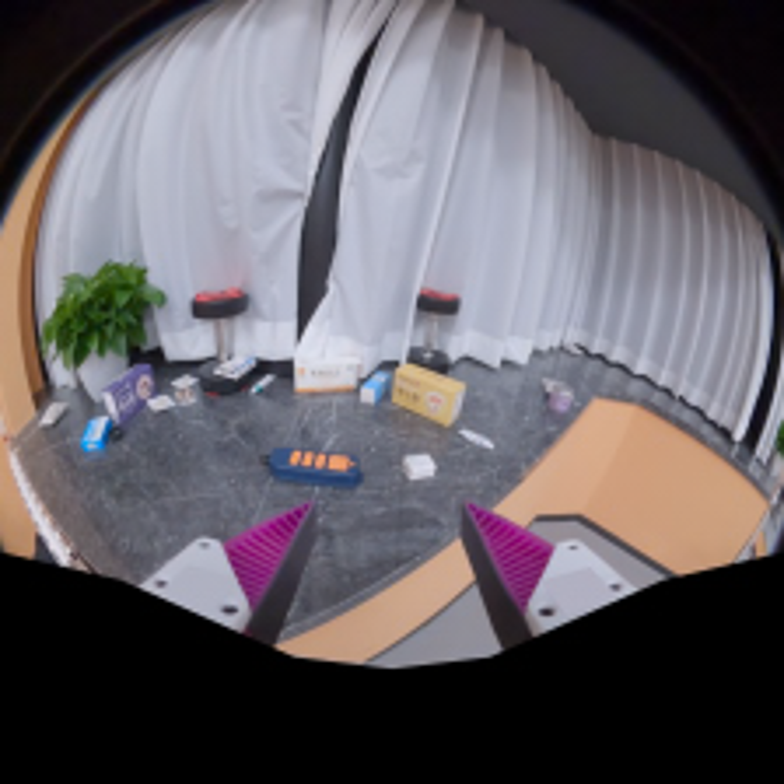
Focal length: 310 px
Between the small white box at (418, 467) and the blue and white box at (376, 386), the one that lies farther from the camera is the blue and white box.
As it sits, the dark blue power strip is 0.034m tall.
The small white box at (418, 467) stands 0.021m high.
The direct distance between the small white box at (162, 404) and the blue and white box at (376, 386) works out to 0.603m.
